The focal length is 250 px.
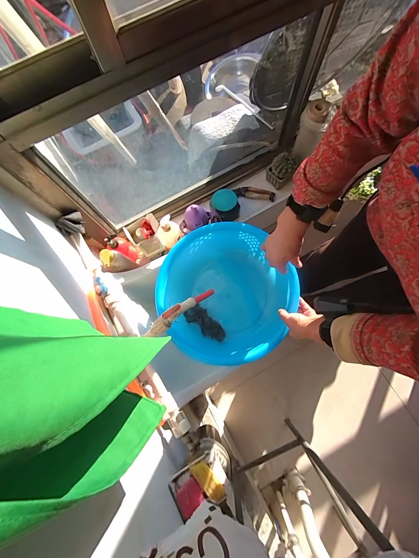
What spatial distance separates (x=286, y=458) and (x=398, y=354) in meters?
1.116

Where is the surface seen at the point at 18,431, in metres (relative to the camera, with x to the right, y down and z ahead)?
(-0.090, 0.071, 0.121)

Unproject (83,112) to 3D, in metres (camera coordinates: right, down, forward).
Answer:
(-0.240, -0.317, 0.476)

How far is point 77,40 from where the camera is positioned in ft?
1.389

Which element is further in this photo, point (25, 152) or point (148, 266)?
point (148, 266)

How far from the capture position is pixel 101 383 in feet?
0.605

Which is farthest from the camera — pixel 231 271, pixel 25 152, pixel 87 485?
pixel 231 271

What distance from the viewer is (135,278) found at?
31.97 inches

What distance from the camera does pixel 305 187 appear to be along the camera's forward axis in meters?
0.446

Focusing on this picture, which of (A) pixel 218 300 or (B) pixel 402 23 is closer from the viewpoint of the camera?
(B) pixel 402 23

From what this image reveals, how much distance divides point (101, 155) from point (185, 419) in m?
0.687

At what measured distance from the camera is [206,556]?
11.02 inches

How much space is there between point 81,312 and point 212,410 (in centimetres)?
81.2

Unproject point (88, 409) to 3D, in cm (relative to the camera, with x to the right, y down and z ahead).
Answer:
(-7.7, 8.2, 16.2)

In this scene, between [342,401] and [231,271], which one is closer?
[231,271]

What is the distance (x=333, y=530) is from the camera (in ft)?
3.581

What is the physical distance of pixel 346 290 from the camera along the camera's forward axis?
78.0cm

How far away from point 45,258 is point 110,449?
43.5 cm

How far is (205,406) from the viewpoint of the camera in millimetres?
1085

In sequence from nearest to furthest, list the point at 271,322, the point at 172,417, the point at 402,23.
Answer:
the point at 402,23, the point at 172,417, the point at 271,322

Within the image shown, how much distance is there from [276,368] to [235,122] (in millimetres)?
1089

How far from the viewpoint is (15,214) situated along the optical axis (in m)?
0.518

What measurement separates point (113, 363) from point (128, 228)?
646 mm
